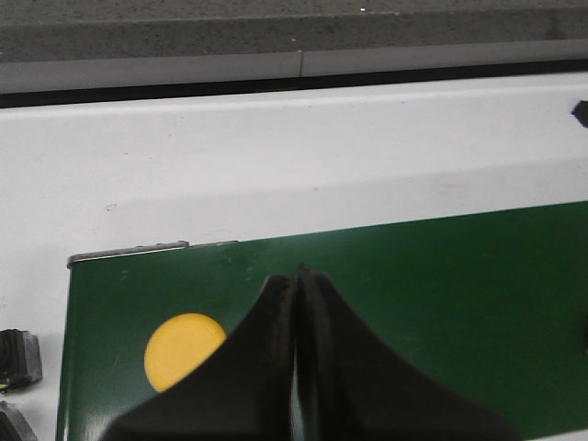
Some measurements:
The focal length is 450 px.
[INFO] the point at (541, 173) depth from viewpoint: 43 centimeters.
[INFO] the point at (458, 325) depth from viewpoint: 29 centimeters.
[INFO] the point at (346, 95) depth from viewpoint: 46 centimeters.
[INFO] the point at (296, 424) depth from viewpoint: 20 centimeters.
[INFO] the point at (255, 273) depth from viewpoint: 30 centimeters.
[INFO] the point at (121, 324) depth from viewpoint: 28 centimeters.
